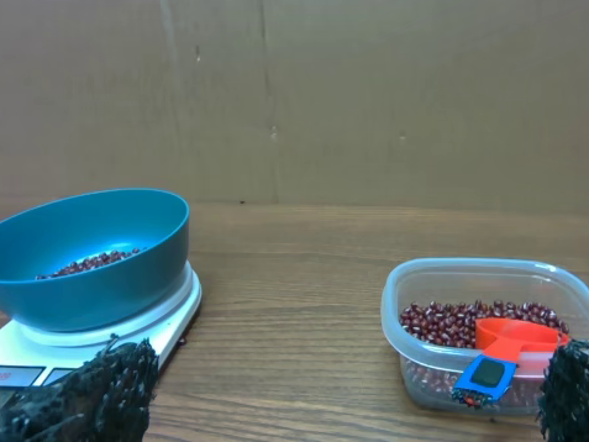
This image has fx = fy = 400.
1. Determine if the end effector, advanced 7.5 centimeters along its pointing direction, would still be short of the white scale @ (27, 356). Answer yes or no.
Yes.
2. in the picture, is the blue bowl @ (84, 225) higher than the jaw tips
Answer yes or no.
Yes.
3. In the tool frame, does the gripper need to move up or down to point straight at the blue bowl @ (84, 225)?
down
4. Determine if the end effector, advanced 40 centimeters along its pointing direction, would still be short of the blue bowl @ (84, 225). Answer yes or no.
No.
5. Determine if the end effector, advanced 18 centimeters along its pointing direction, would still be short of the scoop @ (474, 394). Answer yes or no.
No.
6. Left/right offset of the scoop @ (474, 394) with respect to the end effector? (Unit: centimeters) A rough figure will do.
6 to the right
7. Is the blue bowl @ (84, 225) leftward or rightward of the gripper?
left
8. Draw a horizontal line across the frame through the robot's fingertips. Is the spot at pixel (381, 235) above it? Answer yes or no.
Yes.
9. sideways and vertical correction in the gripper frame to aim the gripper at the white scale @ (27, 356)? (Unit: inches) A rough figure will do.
10 to the left, 6 down
